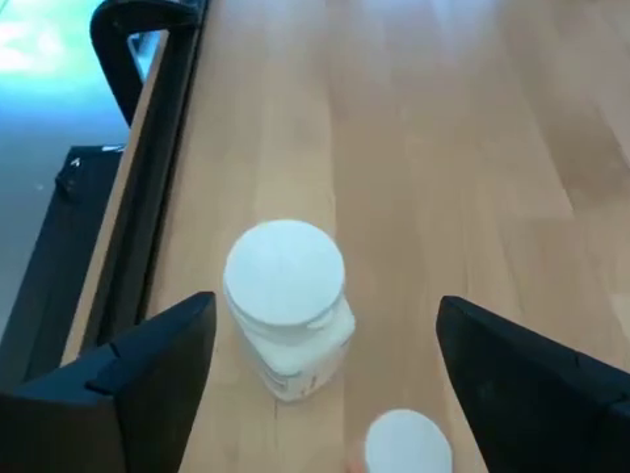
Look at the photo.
(1) how much deeper in the frame is the white bottle located at 286,305 than the spot at 542,382
Use a full sentence.
Solution: Depth-wise, the white bottle located at 286,305 exceeds the spot at 542,382 by 61mm.
(2) which of the black frame rail located at 150,197 and the spot at 345,143 does the camera see from farther away
Use a full sentence.
Solution: In terms of distance to the camera, between the black frame rail located at 150,197 and the spot at 345,143 the larger belongs to the spot at 345,143.
(3) Distance between the black frame rail located at 150,197 and the spot at 625,283 please
Use a full sentence.
Solution: The distance of the black frame rail located at 150,197 from the spot at 625,283 is about 263mm.
(4) What's the depth to the spot at 625,283? Use a full sentence.
Solution: The camera sees the spot at 625,283 at a depth of 235mm.
